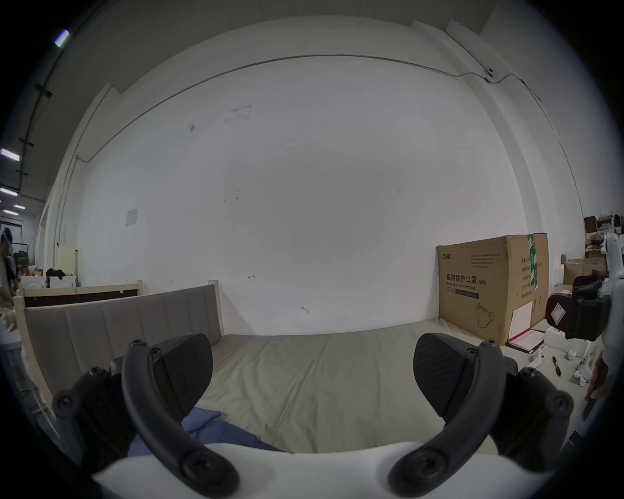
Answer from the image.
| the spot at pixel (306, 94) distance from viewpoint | 1234 millimeters |
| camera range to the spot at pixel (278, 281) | 1132 millimeters |
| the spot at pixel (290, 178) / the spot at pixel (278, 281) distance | 684 millimeters |
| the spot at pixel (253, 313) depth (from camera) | 1124 millimeters |
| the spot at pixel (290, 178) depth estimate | 1177 millimeters |
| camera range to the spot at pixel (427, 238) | 1103 millimeters |
